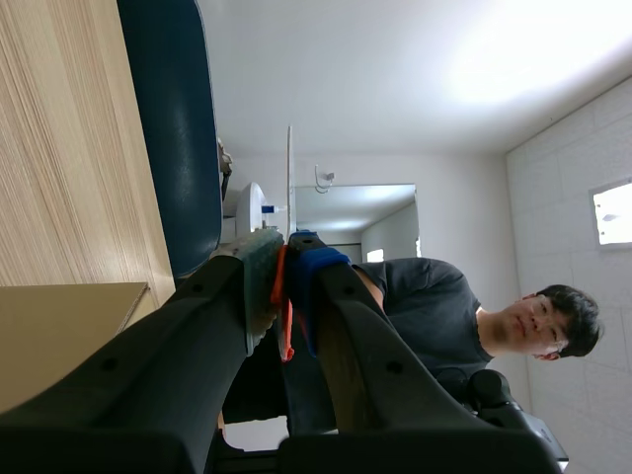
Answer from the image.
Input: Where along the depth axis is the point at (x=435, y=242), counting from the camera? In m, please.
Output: 2.80 m
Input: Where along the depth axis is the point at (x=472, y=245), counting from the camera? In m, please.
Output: 2.80 m
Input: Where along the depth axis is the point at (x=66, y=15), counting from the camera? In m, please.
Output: 0.32 m
